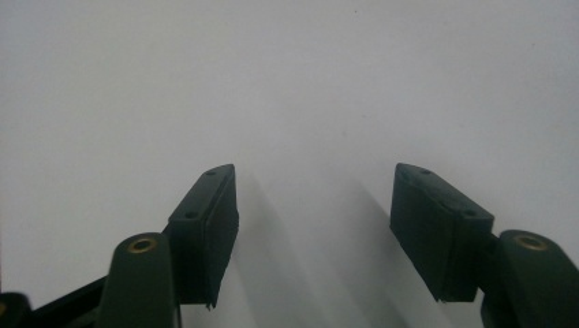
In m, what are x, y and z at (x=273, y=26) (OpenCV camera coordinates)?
(-0.009, -0.078, 0.168)

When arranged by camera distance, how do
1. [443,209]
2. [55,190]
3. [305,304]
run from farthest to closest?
[55,190] → [305,304] → [443,209]

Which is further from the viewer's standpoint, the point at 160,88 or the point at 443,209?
the point at 160,88

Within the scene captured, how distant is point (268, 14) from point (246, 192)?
11.4 cm

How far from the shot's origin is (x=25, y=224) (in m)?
0.117

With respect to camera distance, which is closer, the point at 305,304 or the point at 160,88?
the point at 305,304

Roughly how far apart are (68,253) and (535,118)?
19.9 cm

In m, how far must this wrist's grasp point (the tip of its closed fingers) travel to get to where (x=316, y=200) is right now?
0.008

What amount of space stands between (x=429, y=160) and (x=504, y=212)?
3.2 centimetres

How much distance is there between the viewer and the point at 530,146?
4.83 inches

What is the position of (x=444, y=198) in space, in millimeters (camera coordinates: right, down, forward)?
(36, 8, 68)

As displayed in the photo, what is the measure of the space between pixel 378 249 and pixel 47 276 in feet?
0.393

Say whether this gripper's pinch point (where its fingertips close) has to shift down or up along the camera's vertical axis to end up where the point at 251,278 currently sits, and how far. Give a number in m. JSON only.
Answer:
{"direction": "down", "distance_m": 0.033}

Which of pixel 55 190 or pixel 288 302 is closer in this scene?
pixel 288 302

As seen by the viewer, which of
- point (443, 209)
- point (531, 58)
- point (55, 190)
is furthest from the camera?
point (531, 58)

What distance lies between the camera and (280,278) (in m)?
0.102

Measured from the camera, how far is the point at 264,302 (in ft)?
0.322

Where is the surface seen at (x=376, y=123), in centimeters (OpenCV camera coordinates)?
(3.9, -1.8, 13.2)

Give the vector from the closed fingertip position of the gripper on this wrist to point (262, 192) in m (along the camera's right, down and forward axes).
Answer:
(-0.019, 0.005, 0.006)

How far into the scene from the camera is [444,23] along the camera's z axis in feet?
0.534

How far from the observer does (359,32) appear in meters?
0.163

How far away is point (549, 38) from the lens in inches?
6.03

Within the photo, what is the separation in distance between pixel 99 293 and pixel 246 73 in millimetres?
118

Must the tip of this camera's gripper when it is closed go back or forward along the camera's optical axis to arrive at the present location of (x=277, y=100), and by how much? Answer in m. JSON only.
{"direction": "forward", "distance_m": 0.029}

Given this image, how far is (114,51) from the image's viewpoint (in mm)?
165

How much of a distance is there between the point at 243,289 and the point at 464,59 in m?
0.149

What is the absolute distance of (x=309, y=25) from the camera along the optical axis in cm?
16.7
